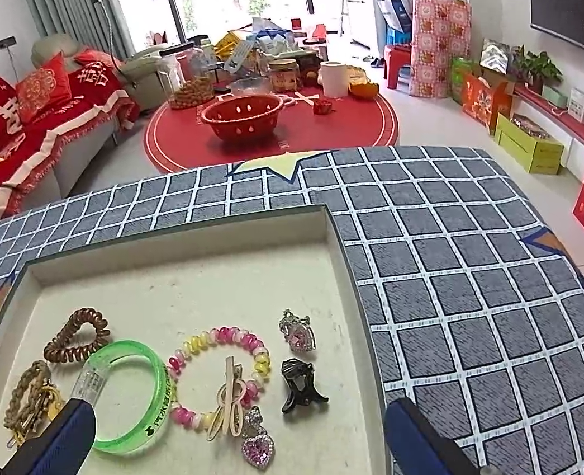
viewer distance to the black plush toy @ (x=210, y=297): No black plush toy in this image.
grid-patterned cloth position in the image: (x=471, y=314)
camera depth of the small pink charm @ (x=297, y=334): 0.206 m.
the spot at (x=388, y=360) to the spot at (x=210, y=308) dist: 0.129 m.
depth reading for the shallow tray @ (x=360, y=314): 0.197 m.
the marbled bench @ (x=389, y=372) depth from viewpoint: No marbled bench in this image.
